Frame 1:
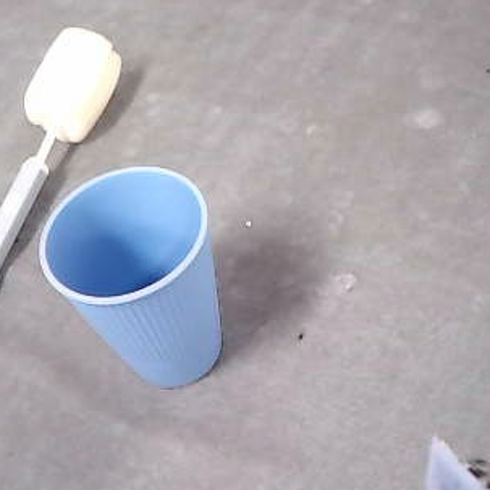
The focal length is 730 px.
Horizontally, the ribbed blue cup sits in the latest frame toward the left.
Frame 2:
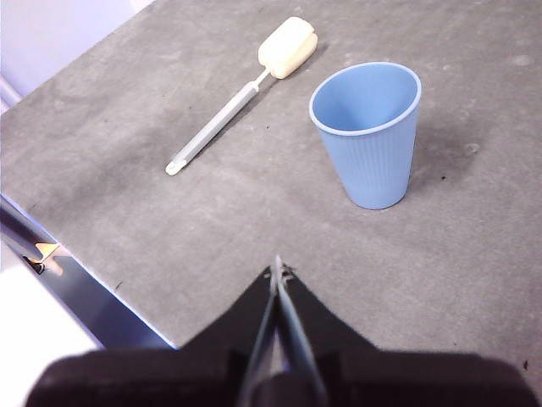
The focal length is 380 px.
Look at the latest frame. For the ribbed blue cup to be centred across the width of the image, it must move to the left.
